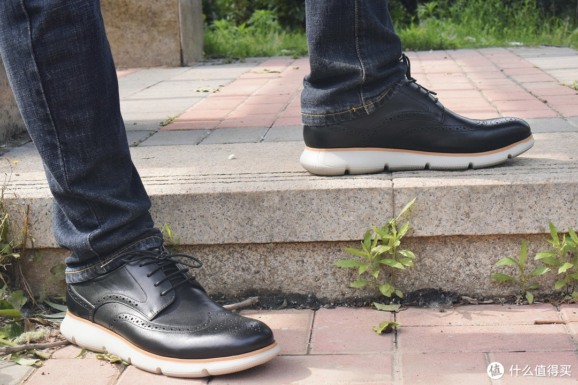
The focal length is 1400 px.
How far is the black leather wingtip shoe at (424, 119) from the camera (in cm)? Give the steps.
Opposite edges: (302, 137), (529, 125)
Physical size across the view ≈ 29.3 cm
Size in pixels = √((529 − 302)² + (137 − 125)²) = 227 px
Depth = focal length × physical size ÷ size in pixels = 1400 × 29.3 ÷ 227 = 180.7 cm
